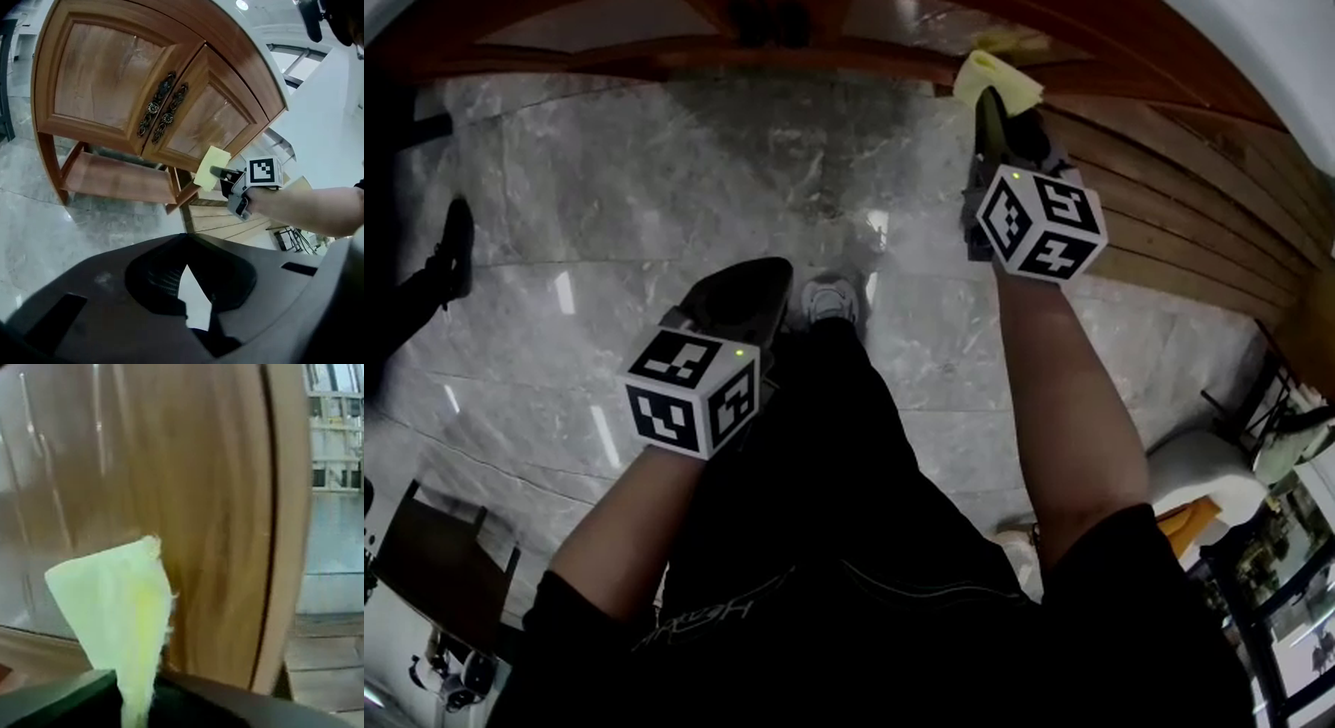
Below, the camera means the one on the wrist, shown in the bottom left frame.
Where along the depth axis is pixel (17, 444), counting from the camera?
a) 83mm b) 179mm
a
What is the depth value of pixel (257, 643)?
a) 93mm b) 66mm
a
How far does the camera sit from pixel (284, 621)?
a) 129mm b) 87mm c) 191mm d) 58mm
b
Can you tell how far pixel (159, 425) is from the camera?
a) 129mm b) 71mm
b
Distance from pixel (284, 621) to pixel (257, 643)?
16mm
